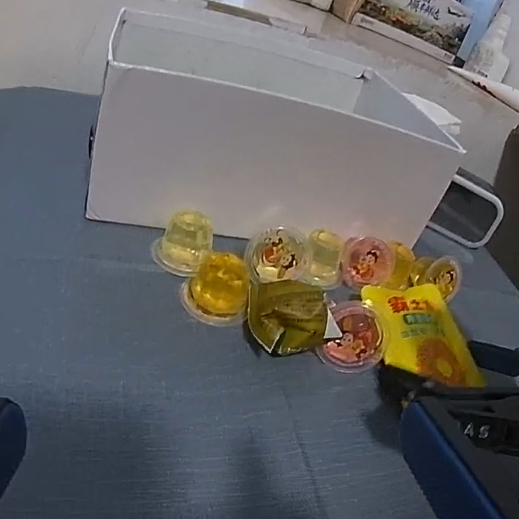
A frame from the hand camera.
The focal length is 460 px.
In a Ken Burns effect going from the green packet at pixel x=288, y=316 to the yellow pouch, does the view drift left or right?
Answer:
right
If a text caption were centered exactly between the green packet at pixel x=288, y=316 and the yellow pouch, on which side of the caption would the yellow pouch be: right or left?
Answer:
right
